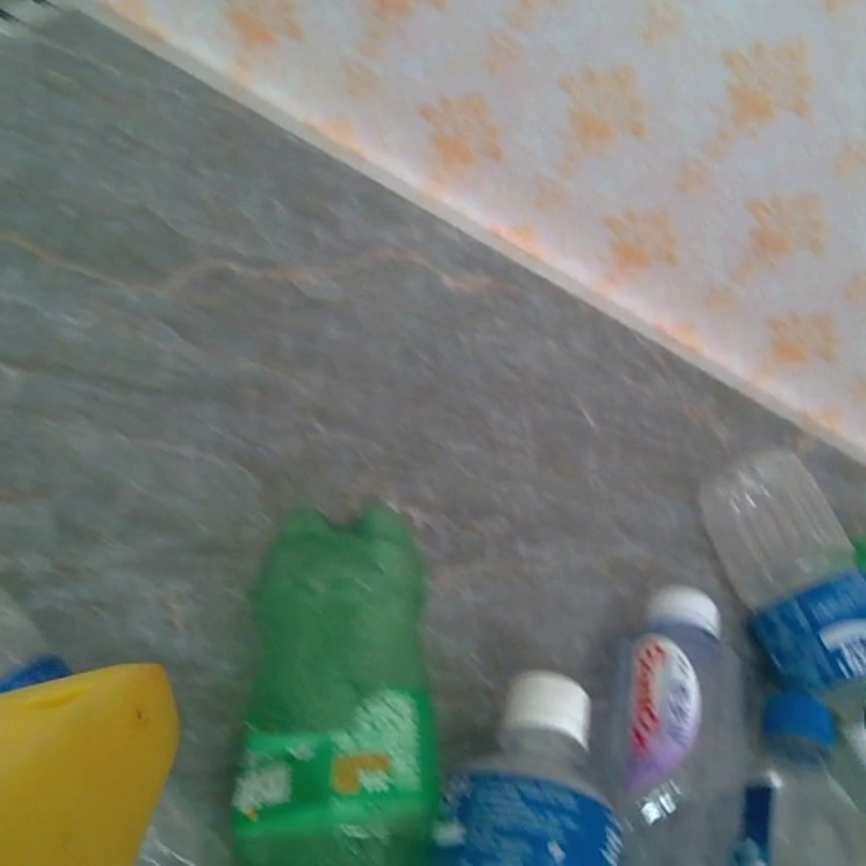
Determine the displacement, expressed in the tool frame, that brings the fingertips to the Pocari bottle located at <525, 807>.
3 millimetres right; 127 millimetres down; 77 millimetres forward
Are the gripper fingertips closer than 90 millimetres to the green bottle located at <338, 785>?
no
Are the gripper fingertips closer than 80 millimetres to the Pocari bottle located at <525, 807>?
no
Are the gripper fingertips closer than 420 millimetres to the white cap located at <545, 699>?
yes
